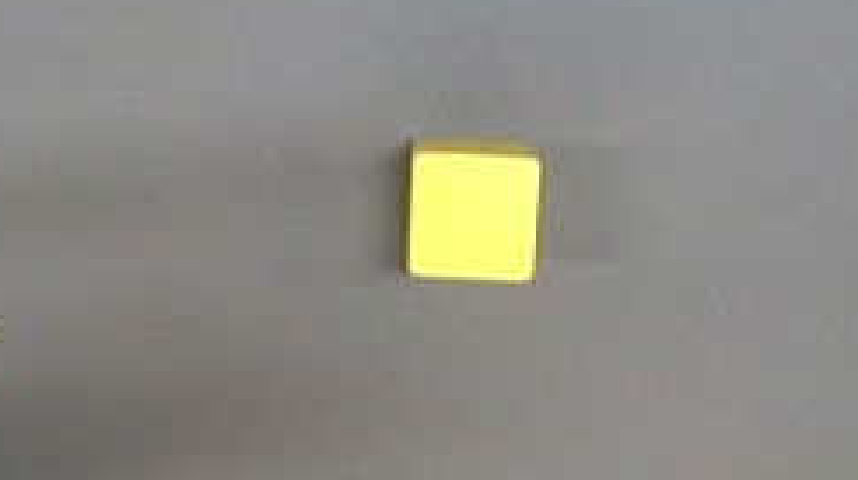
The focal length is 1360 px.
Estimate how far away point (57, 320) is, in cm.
58.3
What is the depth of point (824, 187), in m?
0.572
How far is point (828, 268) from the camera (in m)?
0.579
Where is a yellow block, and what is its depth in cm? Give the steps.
Location: (478, 190)
Opposite edges: (470, 277), (477, 144)
Size in pixels = sqrt((477 - 470)**2 + (277 - 144)**2) = 133 px
Actual size ~ 5.1 cm
Distance from the camera = focal length * actual size / size in pixels = 1360 * 5.1 / 133 = 52.2 cm
